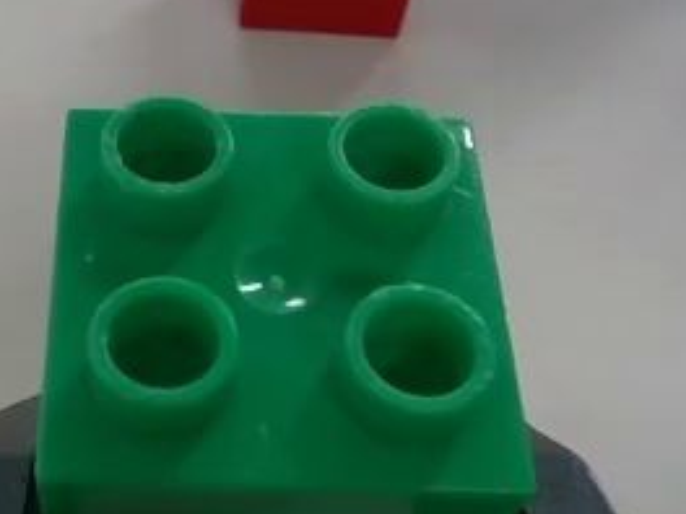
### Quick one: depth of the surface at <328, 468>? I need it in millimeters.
68

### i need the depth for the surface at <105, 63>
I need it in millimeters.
188

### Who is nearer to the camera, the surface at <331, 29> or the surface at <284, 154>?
surface at <284, 154>

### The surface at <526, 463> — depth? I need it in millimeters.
71

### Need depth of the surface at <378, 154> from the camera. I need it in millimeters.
84

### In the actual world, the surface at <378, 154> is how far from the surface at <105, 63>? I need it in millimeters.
116

